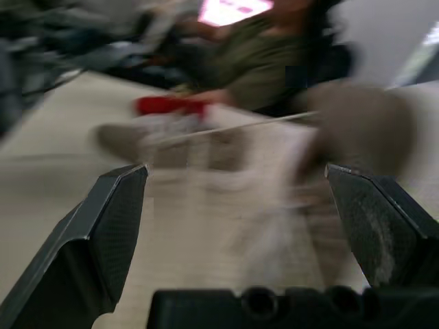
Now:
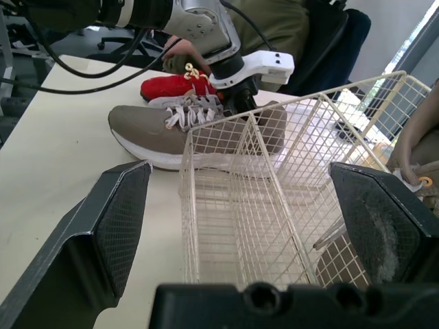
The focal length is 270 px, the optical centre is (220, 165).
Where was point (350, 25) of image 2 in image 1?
[337, 59]
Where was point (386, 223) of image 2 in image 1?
on the gripper
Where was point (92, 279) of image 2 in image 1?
on the gripper
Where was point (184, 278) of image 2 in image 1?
hidden
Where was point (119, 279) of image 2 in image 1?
on the gripper
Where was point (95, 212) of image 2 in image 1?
on the gripper
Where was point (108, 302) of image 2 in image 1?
on the gripper
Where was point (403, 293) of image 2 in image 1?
on the gripper
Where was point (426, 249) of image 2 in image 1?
on the gripper
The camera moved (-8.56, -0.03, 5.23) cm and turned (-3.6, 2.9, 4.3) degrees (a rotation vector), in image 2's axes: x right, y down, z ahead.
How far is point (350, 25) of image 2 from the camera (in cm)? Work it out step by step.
Same point in image 1: (337, 59)
Lens distortion: small
With the camera's turn undone = (337, 59) rotated by (3.6, -2.9, -4.3) degrees = (315, 33)
Disparity in x = 315 - 350 = -35 px
Pixels from centre = 315 - 220 = 95 px
Depth = (focal length * move right - pixels from centre * move ahead) / disparity = (270 * (-8.56) - 95 * 5.23) / (-35) = (-2311.2 - 496.85) / (-35) = -2808.05 / (-35) = 80.2 cm
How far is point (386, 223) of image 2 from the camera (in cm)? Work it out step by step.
Same point in image 1: it moves with the camera, so can't triangulate
Depth by eye ≈ 6.8 cm
